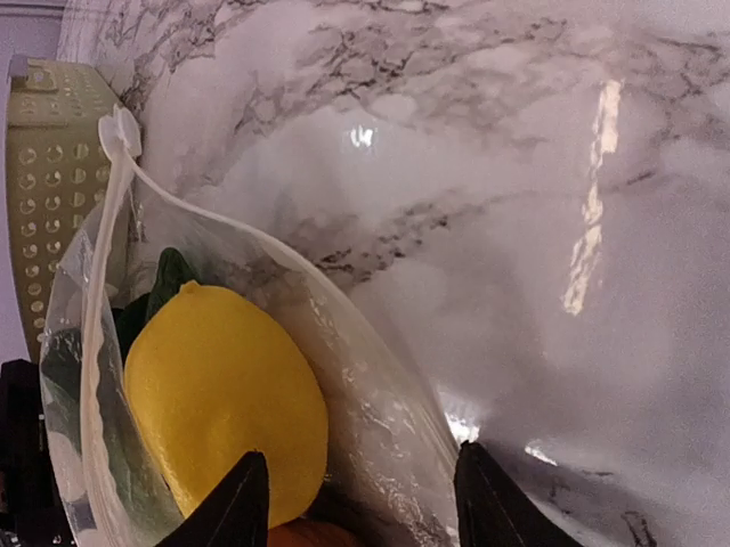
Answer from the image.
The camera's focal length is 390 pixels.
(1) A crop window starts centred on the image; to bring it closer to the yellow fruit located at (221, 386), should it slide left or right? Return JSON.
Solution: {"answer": "left"}
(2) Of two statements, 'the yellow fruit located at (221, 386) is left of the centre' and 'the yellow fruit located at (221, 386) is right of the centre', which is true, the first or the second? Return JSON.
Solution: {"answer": "the first"}
